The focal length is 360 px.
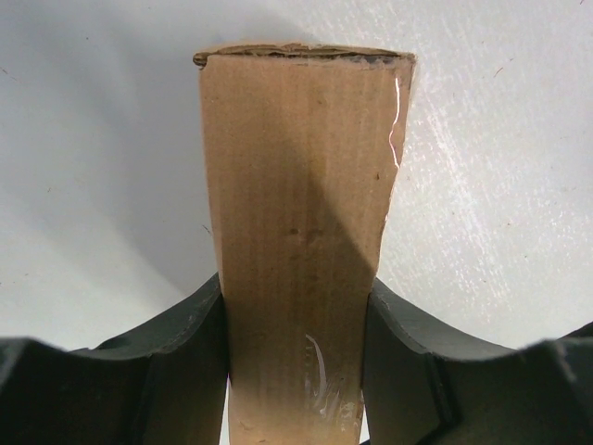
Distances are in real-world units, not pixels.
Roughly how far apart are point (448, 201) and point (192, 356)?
0.592 ft

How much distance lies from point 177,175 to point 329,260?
106 millimetres

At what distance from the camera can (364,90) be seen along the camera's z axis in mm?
84

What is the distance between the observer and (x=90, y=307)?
0.668 ft

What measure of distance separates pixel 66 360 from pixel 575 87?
0.247 meters

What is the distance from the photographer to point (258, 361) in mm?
116

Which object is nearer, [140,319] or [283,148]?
[283,148]

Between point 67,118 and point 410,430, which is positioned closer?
point 410,430

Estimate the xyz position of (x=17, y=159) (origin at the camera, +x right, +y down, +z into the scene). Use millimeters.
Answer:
(-125, -29, 159)

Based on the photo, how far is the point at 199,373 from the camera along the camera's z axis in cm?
8.3

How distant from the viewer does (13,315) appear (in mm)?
197

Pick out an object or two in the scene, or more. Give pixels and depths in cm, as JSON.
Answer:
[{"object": "express box", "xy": [296, 185], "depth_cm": 9.3}]

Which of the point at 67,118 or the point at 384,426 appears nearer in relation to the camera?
the point at 384,426

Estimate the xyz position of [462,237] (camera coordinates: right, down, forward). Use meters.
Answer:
(0.104, 0.008, 0.229)

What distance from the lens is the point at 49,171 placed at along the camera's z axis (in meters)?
0.164

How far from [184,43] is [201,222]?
3.34 inches

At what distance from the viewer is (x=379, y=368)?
0.094 meters

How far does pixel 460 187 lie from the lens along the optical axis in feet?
0.689
